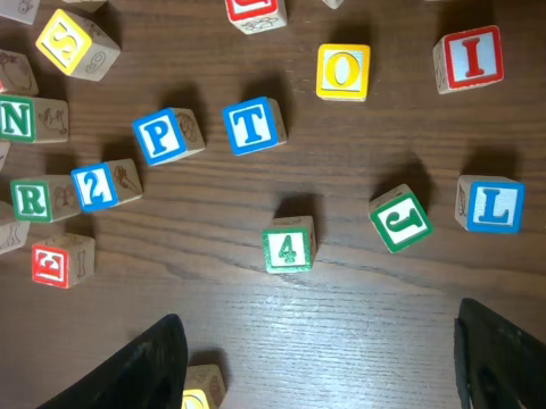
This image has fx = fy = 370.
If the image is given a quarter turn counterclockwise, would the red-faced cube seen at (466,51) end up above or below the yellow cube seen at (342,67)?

above

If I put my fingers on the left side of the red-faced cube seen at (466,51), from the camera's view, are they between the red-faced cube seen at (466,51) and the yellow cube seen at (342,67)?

yes

